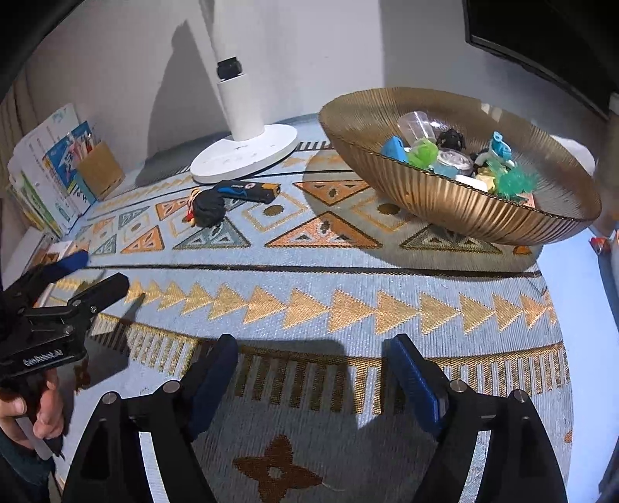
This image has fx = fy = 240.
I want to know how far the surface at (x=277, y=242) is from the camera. 180 mm
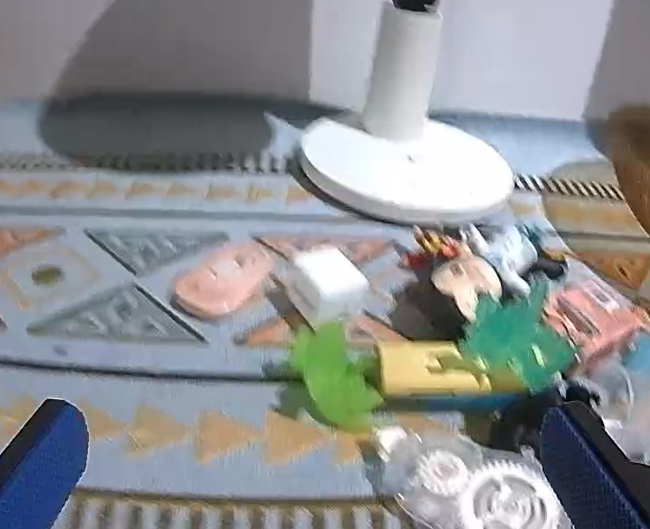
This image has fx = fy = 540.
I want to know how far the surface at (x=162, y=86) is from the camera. 443 mm
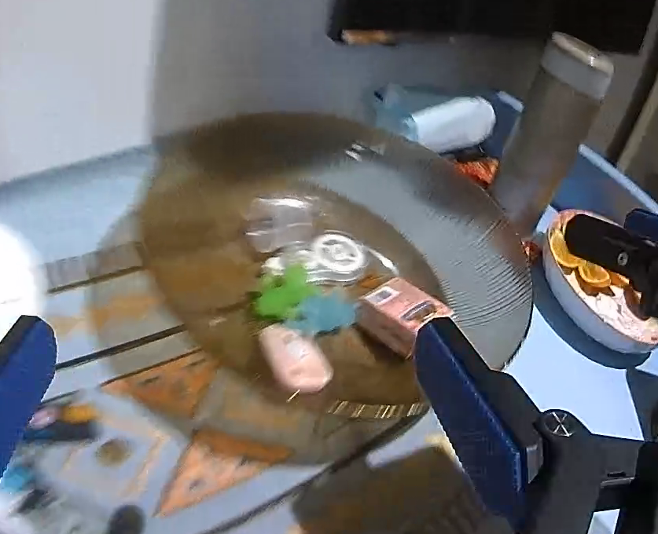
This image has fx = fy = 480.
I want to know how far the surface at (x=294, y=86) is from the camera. 448 mm
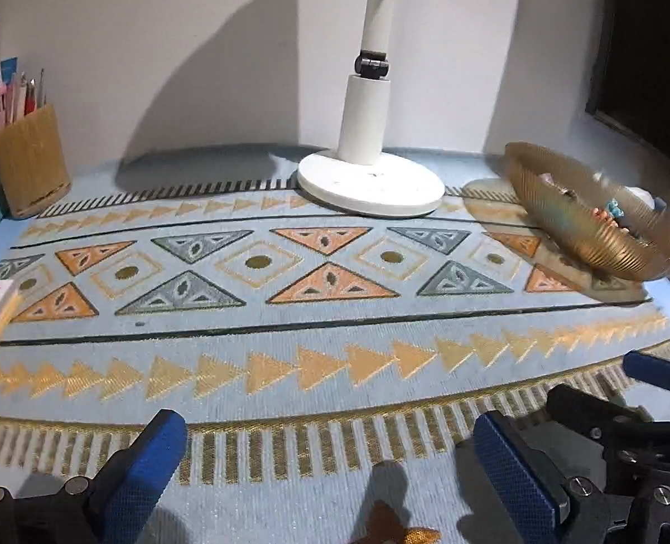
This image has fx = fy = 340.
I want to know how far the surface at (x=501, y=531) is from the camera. 104 mm
